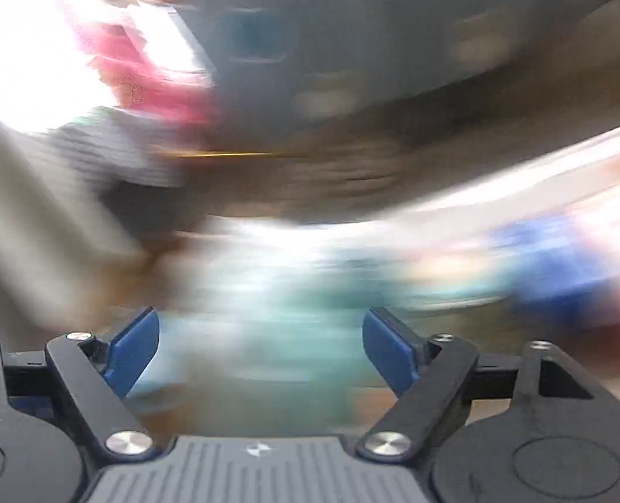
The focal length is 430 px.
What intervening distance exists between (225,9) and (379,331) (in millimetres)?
1706

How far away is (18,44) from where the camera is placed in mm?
1641

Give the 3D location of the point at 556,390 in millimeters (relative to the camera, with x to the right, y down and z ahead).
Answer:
(52, 30, 78)

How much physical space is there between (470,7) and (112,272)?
4.152 feet

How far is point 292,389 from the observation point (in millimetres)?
284

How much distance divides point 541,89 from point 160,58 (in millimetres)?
1659

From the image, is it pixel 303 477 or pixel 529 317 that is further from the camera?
pixel 529 317

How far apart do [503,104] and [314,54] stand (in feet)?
2.37

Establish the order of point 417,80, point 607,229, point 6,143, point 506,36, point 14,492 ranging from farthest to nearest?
1. point 417,80
2. point 506,36
3. point 6,143
4. point 607,229
5. point 14,492

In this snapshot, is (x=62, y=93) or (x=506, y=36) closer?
(x=506, y=36)

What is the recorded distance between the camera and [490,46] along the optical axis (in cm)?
123.5

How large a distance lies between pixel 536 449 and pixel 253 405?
247mm

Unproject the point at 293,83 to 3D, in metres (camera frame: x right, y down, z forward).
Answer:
(-0.054, -0.653, 1.624)

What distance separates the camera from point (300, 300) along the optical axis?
12.01 inches

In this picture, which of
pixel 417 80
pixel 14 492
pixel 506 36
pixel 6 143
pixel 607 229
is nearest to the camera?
pixel 14 492

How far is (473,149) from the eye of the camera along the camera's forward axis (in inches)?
55.46

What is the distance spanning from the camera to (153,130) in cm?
141.3

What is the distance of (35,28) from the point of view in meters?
1.72

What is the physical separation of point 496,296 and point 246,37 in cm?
154.1

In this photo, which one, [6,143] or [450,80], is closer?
[6,143]

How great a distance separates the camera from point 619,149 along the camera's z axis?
1.295ft

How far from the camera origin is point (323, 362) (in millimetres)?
294

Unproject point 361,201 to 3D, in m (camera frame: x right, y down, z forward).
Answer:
(0.184, -0.177, 1.547)
